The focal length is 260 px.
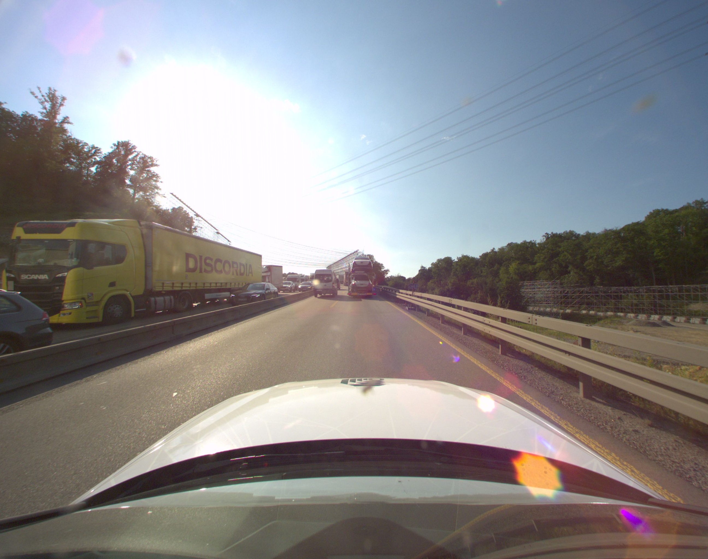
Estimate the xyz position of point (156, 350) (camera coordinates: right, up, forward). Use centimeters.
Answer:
(-461, -162, 602)

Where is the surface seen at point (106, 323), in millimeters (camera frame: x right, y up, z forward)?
(-8858, -1575, 9306)

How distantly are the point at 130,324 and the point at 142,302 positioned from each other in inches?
52.2

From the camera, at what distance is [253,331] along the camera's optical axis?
321 inches

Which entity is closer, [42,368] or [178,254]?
[42,368]

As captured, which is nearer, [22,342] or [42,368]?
[42,368]

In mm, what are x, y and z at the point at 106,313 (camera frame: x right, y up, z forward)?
(-8856, -1238, 9307)

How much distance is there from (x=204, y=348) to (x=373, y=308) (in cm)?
921

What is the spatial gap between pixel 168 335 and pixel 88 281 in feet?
14.8

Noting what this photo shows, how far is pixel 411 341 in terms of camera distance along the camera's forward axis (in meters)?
6.35

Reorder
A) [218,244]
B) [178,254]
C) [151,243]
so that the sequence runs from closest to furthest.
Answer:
1. [151,243]
2. [178,254]
3. [218,244]

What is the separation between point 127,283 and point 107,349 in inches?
250

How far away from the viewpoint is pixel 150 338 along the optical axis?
6.24m

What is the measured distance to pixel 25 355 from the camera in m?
3.93

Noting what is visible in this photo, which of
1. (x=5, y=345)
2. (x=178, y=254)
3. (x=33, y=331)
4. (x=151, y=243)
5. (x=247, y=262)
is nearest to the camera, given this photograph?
(x=5, y=345)

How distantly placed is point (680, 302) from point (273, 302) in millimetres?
117993

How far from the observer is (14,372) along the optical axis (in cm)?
379

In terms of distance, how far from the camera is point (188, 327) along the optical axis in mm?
7746

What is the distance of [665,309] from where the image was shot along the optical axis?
254 feet

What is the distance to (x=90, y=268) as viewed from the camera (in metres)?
8.67

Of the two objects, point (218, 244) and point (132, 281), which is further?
point (218, 244)

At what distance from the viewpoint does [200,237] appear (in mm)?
14915

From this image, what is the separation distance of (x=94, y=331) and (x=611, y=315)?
109121 mm
